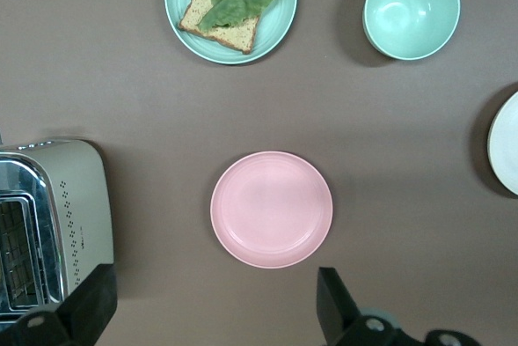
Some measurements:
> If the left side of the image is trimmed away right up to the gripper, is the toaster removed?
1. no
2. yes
2.
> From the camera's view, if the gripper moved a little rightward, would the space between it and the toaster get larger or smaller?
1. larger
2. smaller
1.
